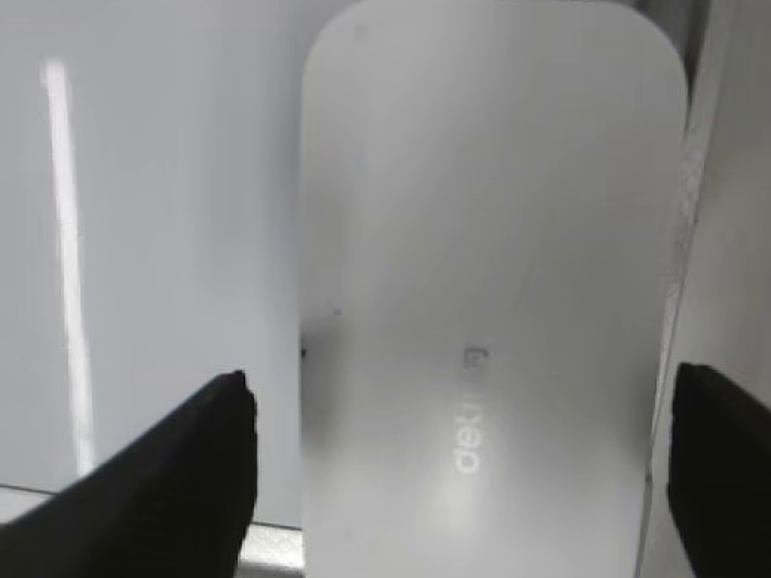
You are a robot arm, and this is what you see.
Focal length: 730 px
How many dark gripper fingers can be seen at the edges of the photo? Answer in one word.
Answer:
Two
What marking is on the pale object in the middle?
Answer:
Small lettering that reads "deli"
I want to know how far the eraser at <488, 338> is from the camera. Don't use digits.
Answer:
Twelve centimetres
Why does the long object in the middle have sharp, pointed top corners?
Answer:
Its top corners are actually rounded, not pointed.
